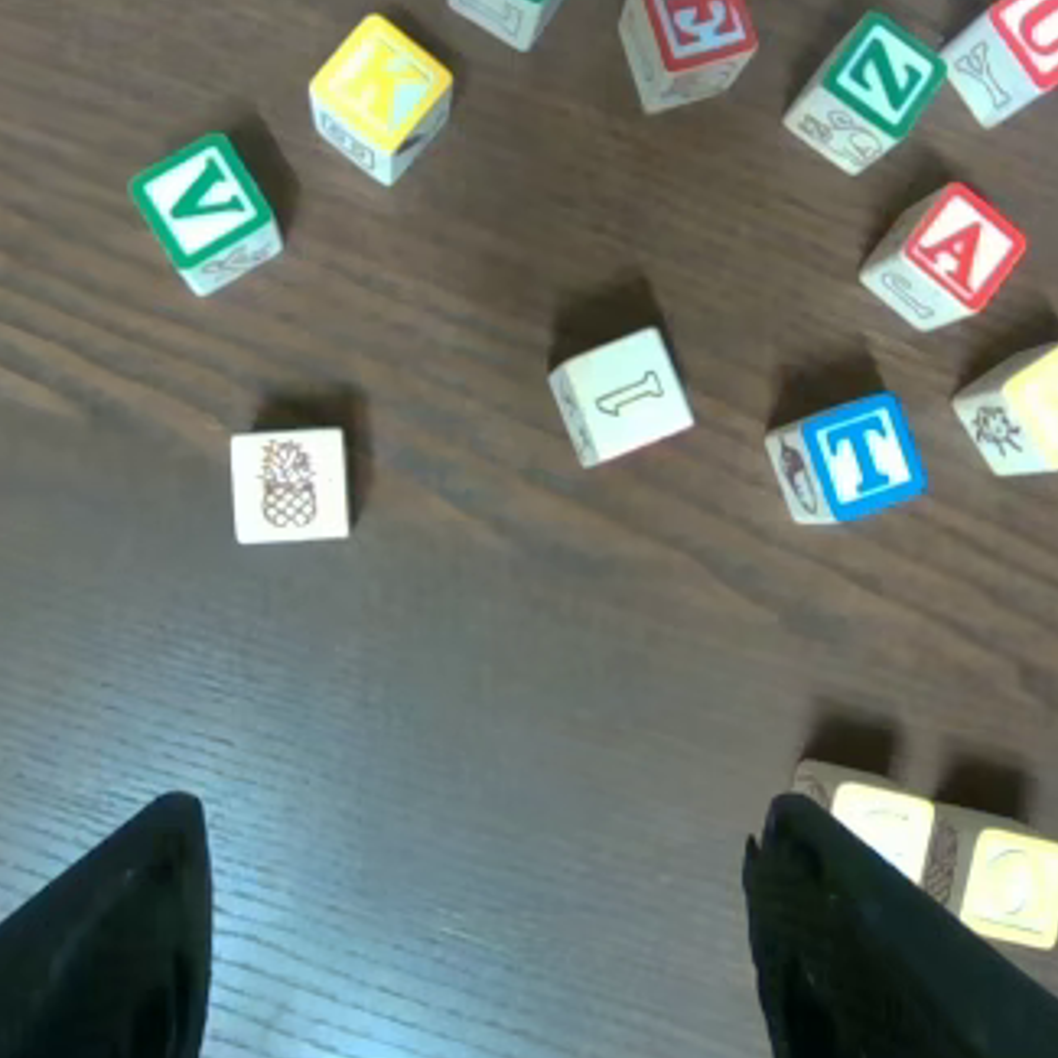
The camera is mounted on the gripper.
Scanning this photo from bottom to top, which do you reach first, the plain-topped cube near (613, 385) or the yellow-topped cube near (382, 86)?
the plain-topped cube
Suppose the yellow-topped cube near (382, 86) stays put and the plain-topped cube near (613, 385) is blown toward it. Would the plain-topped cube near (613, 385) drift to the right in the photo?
no
